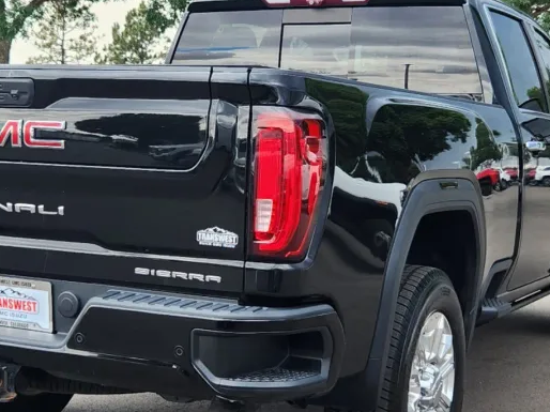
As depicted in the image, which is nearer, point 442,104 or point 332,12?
point 442,104

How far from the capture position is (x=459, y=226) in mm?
3976

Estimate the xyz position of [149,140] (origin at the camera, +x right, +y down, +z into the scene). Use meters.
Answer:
(-0.38, -0.20, 2.92)

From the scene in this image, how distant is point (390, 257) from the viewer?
3.24 metres

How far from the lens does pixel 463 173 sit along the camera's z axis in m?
3.80

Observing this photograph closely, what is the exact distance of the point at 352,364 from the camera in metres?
3.10

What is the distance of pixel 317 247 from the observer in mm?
2870

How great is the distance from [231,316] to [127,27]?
3673cm

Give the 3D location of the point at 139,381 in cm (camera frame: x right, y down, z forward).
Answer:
(-41, 53, 296)

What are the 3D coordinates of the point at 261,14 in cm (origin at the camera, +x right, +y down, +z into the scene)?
(-7, -99, 508)

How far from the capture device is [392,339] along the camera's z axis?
330 centimetres

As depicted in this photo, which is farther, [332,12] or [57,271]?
[332,12]

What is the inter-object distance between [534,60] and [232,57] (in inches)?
64.3

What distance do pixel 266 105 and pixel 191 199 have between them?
36cm

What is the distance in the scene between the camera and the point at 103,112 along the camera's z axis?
117 inches

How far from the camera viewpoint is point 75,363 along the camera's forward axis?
300 centimetres

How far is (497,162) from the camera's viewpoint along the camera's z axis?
167 inches

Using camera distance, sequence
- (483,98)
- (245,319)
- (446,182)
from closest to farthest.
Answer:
1. (245,319)
2. (446,182)
3. (483,98)

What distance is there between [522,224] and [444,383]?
1182 mm

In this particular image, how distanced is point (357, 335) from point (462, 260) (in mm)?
1079

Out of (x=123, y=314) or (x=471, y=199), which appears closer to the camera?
(x=123, y=314)

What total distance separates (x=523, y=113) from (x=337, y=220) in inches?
84.4

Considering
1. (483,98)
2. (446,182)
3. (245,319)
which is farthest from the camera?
(483,98)
